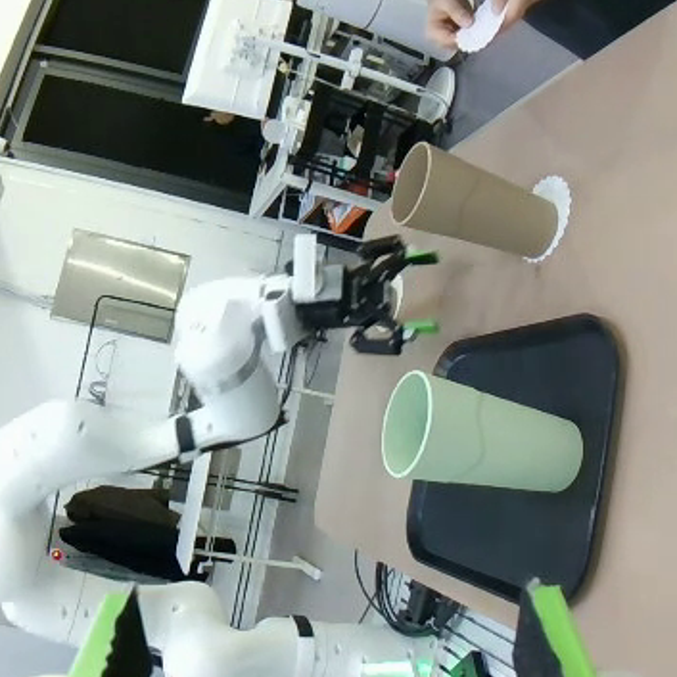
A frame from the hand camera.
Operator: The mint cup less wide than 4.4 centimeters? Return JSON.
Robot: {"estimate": false}
